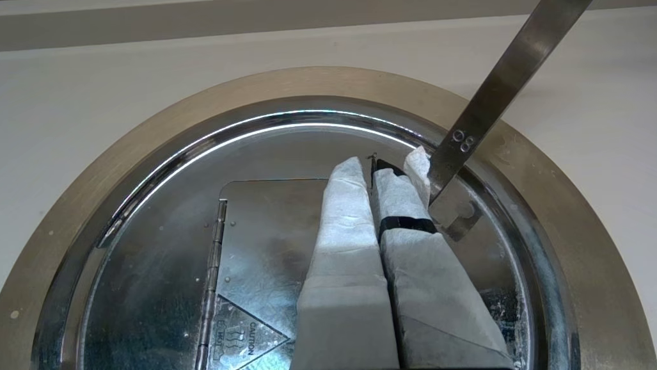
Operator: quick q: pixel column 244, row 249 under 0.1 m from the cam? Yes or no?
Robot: No.
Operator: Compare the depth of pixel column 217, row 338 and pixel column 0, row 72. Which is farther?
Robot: Pixel column 0, row 72.
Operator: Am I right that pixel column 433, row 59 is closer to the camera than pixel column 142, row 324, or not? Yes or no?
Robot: No.
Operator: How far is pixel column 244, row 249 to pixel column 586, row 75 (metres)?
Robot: ~0.227 m.
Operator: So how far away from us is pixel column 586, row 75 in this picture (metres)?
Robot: ~0.248 m.
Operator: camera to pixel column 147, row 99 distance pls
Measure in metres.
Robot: ~0.260 m.
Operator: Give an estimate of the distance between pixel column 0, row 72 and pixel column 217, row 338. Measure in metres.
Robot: ~0.237 m.
